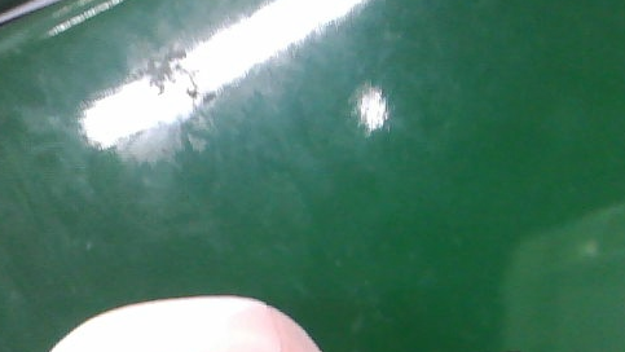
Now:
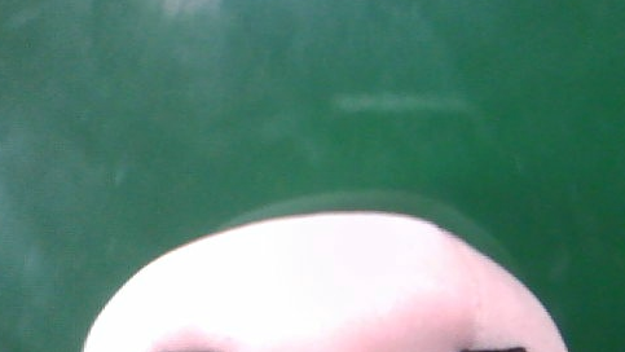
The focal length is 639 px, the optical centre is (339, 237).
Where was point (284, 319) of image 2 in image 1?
[193, 308]
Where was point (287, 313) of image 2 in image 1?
[195, 306]
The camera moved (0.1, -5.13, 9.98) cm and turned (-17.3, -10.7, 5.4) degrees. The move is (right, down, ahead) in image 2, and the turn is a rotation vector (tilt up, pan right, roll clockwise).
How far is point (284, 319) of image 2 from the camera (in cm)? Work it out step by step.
Match in image 1: (193, 308)
Lens distortion: small
Corrected for the turn = (193, 308) rotated by (17.3, 10.7, -5.4) degrees = (313, 121)
Parallax in y = 121 - 319 = -198 px
Pixels from centre = 121 - 237 = -116 px
Depth = (focal length * move down - pixels from centre * move ahead) / parallax = (639 * (-5.13) - (-116) * 9.98) / (-198) = (-3278.07 - (-1157.68)) / (-198) = -2120.39 / (-198) = 10.7 cm
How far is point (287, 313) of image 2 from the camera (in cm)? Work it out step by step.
Match in image 1: (195, 306)
Lens distortion: small
Corrected for the turn = (195, 306) rotated by (17.3, 10.7, -5.4) degrees = (314, 119)
Parallax in y = 119 - 313 = -194 px
Pixels from centre = 119 - 237 = -118 px
Depth = (focal length * move down - pixels from centre * move ahead) / parallax = (639 * (-5.13) - (-118) * 9.98) / (-194) = (-3278.07 - (-1177.64)) / (-194) = -2100.43 / (-194) = 10.8 cm
